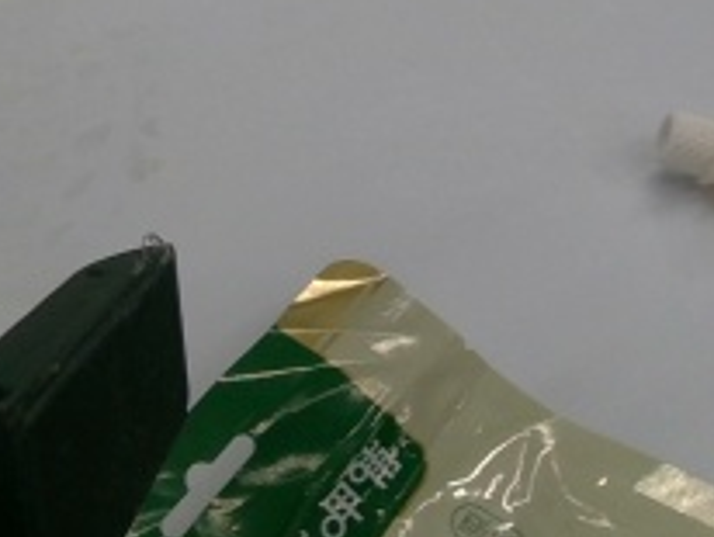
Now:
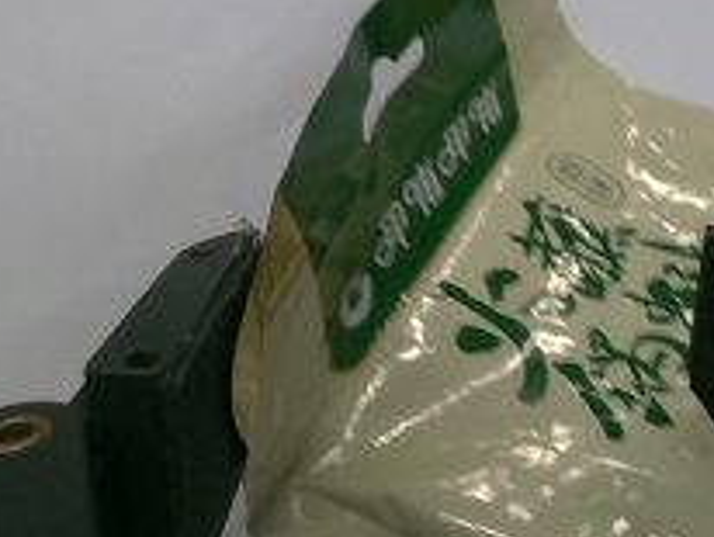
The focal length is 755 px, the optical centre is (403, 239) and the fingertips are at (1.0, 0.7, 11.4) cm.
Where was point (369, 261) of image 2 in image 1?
out of view
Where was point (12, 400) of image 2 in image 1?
out of view
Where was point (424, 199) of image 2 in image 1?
out of view
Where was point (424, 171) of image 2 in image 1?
out of view
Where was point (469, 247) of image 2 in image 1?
out of view
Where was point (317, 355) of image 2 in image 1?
out of view
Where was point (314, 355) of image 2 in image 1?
out of view
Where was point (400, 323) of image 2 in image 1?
out of view
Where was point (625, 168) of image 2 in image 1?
[528, 517]
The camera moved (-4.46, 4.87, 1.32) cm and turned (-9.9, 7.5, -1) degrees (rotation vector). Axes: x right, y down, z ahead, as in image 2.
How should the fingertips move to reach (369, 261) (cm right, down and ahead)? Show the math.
In image 1: out of view, so can't triangulate
Estimated depth ≈ 13.0 cm
Right of the camera = (x - centre x) · depth / focal length = (369 - 403) · 13.0 / 755 = -0.6 cm
Down from the camera = (y - centre y) · depth / focal length = (261 - 239) · 13.0 / 755 = 0.4 cm
From the fingertips = (right, down, depth) - fingertips = (-0.6, 0.4, 13.0) - (1.0, 0.7, 11.4) = (-1.6, -0.3, 1.6) cm
Would the fingertips close on that exact spot? no
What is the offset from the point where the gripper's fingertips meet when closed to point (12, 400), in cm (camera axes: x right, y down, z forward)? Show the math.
In image 1: out of view, so can't triangulate
Estimated depth ≈ 13.4 cm
Right of the camera = (x - centre x) · depth / focal length = (12 - 403) · 13.4 / 755 = -6.9 cm
Down from the camera = (y - centre y) · depth / focal length = (400 - 239) · 13.4 / 755 = 2.9 cm
From the fingertips = (right, down, depth) - fingertips = (-6.9, 2.9, 13.4) - (1.0, 0.7, 11.4) = (-7.9, 2.2, 2.0) cm
Would the fingertips close on that exact spot? no
